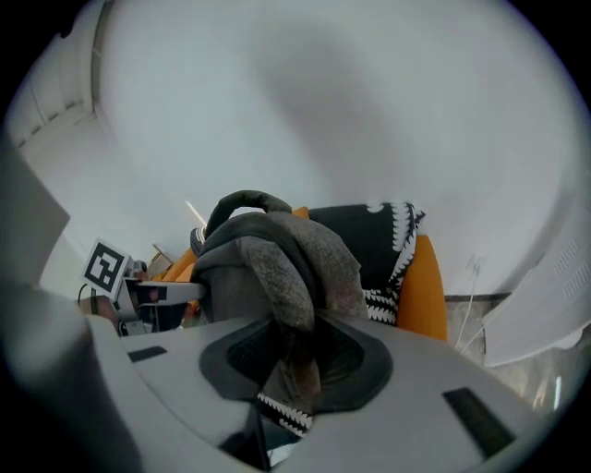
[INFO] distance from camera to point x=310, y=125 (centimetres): 30
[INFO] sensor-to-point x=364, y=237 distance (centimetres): 37
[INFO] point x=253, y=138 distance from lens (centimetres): 37
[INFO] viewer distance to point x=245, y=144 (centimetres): 40
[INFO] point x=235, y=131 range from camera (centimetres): 37
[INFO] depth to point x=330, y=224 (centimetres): 41
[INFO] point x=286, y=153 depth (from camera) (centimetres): 38
